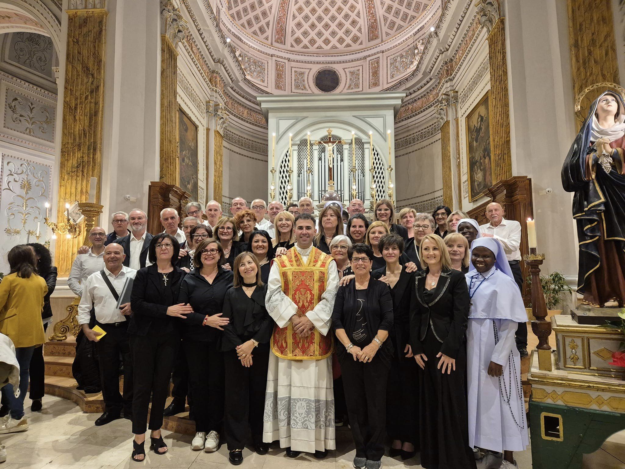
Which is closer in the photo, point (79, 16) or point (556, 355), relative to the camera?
point (556, 355)

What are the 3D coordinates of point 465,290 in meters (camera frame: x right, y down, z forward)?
(1.09, 0.40, 2.78)

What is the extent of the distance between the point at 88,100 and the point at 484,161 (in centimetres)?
777

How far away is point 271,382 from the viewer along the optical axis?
10.4 feet

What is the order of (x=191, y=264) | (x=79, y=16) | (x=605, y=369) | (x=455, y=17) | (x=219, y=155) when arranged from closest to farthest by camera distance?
(x=605, y=369)
(x=191, y=264)
(x=79, y=16)
(x=455, y=17)
(x=219, y=155)

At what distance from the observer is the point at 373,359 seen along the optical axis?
2924 millimetres

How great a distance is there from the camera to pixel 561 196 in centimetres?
630

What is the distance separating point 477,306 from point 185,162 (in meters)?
7.95

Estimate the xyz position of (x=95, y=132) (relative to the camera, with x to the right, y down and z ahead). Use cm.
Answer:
(-372, -175, 672)

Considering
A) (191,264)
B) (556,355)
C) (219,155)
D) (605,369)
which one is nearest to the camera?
(605,369)

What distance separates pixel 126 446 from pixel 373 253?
2.70 metres

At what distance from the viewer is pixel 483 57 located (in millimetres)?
8312

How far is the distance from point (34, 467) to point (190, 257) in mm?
2022

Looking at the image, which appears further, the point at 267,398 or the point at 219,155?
the point at 219,155

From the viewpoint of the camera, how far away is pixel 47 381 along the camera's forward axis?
4.72 metres

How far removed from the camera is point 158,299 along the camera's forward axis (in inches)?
126

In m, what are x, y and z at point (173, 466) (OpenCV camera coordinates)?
(-1.05, 1.75, 2.96)

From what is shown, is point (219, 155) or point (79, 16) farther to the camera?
point (219, 155)

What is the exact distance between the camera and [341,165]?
39.9 ft

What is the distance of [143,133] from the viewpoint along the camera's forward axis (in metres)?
7.34

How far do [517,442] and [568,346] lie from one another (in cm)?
76

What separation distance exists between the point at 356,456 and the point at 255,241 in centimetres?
190

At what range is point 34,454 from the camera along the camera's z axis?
125 inches
